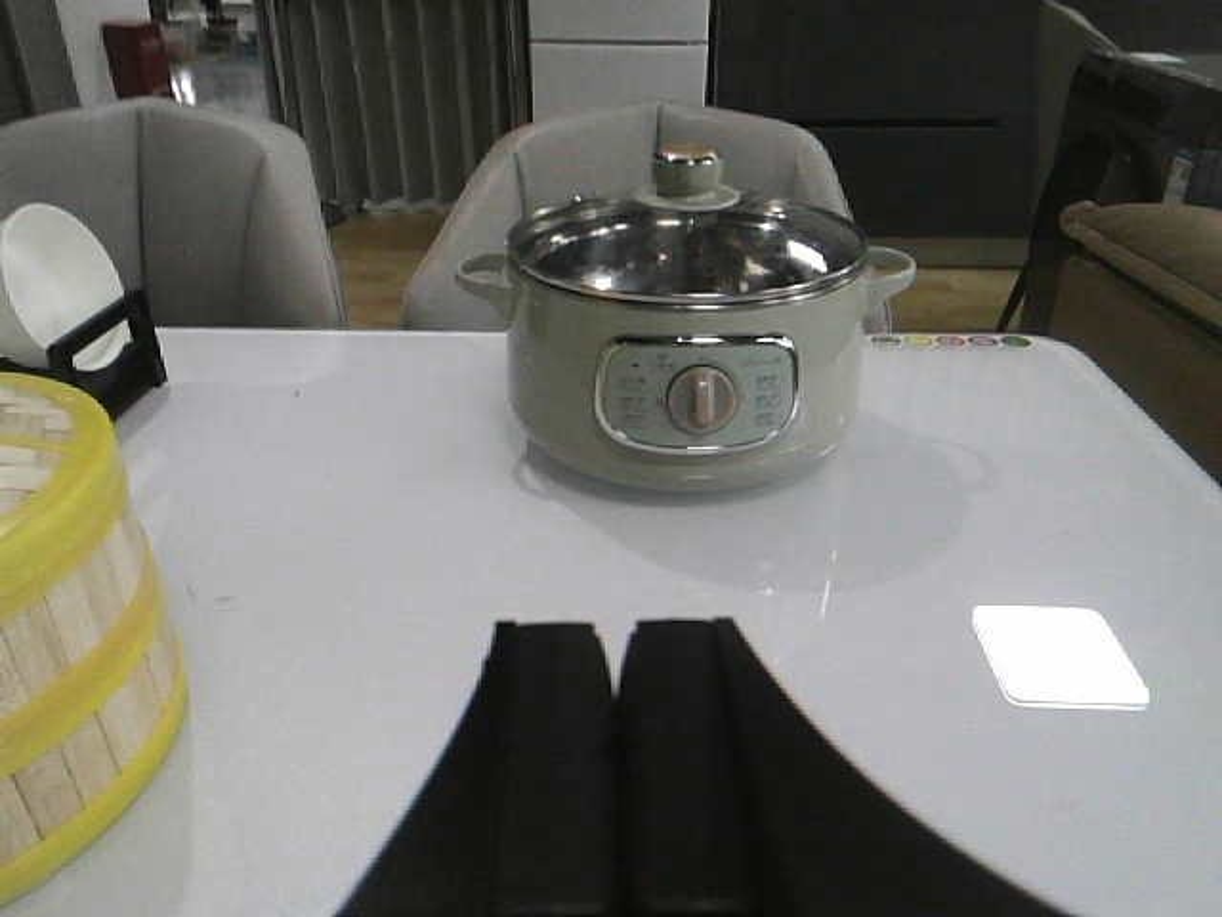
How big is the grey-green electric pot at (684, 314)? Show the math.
True size ≈ 25.1 cm
Edge pixels: (508, 239), (851, 415)
Apparent size = √((851 − 508)² + (415 − 239)²) = 386 px
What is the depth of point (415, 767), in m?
0.413
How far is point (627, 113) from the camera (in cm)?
97.4
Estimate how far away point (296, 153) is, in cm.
94.4
